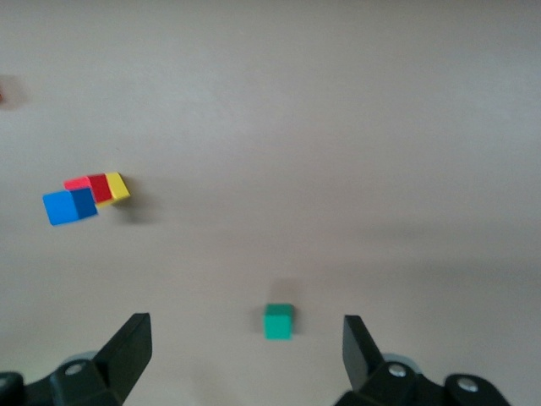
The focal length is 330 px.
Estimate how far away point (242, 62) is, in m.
0.569
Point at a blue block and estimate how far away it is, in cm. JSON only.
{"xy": [66, 206], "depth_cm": 49.7}
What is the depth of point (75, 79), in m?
0.605
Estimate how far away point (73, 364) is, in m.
0.109
